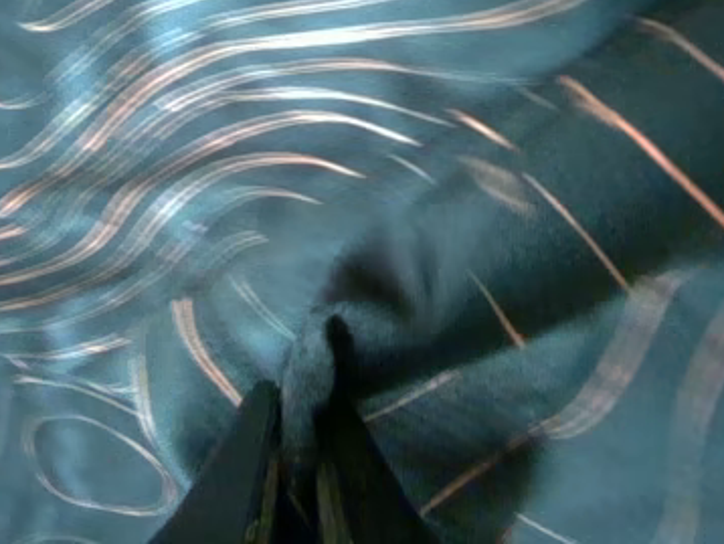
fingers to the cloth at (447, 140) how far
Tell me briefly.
That's about 5.7 centimetres.
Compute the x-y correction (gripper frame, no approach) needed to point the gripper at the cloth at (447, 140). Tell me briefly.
Go 2.8 centimetres right and 2.7 centimetres up.
